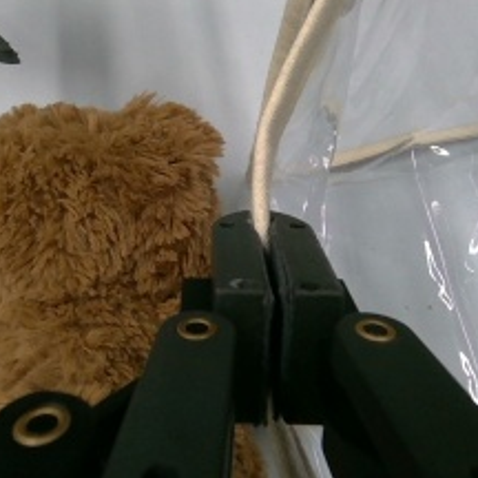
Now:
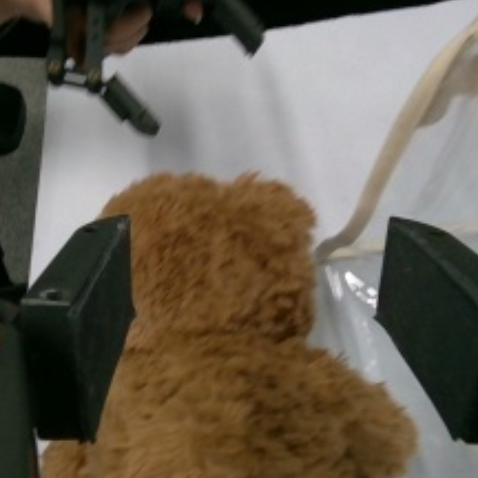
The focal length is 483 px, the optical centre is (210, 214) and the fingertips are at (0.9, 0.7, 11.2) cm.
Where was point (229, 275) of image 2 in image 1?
[91, 230]
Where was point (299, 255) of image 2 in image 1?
[191, 195]
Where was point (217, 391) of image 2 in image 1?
[70, 372]
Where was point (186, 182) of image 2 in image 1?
[49, 116]
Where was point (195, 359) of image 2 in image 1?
[51, 334]
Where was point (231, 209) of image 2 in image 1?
[100, 146]
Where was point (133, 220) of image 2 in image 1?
out of view
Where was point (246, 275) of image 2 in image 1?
[114, 228]
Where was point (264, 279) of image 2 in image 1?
[138, 231]
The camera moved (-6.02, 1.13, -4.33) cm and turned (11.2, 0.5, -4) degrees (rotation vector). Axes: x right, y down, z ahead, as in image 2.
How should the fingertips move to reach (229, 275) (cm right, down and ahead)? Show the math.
Match in image 1: (91, 230)
Lens distortion: small
Corrected for the turn = (91, 230) rotated by (-11.2, -0.5, 4) degrees = (79, 318)
Shift in x = 79 - 229 = -150 px
Pixels from centre = 79 - 210 = -131 px
Depth = (focal length * move right - pixels from centre * move ahead) / shift = (483 * (-6.02) - (-131) * (-4.33)) / (-150) = (-2907.66 - 567.23) / (-150) = -3474.89 / (-150) = 23.2 cm
Right of the camera = (x - centre x) * depth / focal length = (229 - 210) * 23.2 / 483 = 0.9 cm
Down from the camera = (y - centre y) * depth / focal length = (275 - 214) * 23.2 / 483 = 2.9 cm
From the fingertips = (right, down, depth) - fingertips = (0.9, 2.9, 23.2) - (0.9, 0.7, 11.2) = (0.0, 2.2, 12.0) cm
Would closing now pinch that exact spot? no
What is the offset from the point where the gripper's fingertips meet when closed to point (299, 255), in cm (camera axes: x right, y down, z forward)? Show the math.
Match in image 1: (191, 195)
Lens distortion: small
Corrected for the turn = (191, 195) rotated by (-11.2, -0.5, 4) degrees = (185, 289)
Shift in x = 185 - 299 = -114 px
Pixels from centre = 185 - 210 = -25 px
Depth = (focal length * move right - pixels from centre * move ahead) / shift = (483 * (-6.02) - (-25) * (-4.33)) / (-114) = (-2907.66 - 108.25) / (-114) = -3015.91 / (-114) = 26.5 cm
Right of the camera = (x - centre x) * depth / focal length = (299 - 210) * 26.5 / 483 = 4.9 cm
Down from the camera = (y - centre y) * depth / focal length = (255 - 214) * 26.5 / 483 = 2.2 cm
From the fingertips = (right, down, depth) - fingertips = (4.9, 2.2, 26.5) - (0.9, 0.7, 11.2) = (4.0, 1.5, 15.3) cm
Would closing now pinch that exact spot? no
